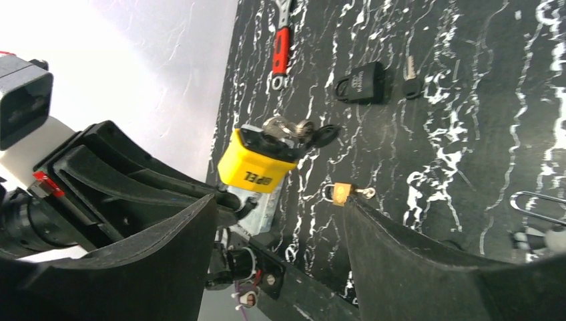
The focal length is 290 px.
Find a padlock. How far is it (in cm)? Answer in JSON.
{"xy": [360, 87], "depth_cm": 43.7}
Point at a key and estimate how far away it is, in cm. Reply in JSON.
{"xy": [411, 85], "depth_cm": 40.2}
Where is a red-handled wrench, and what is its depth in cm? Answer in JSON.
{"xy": [279, 73], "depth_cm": 60.5}
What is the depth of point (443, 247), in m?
0.083
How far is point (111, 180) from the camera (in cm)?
19.1
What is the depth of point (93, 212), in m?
0.196
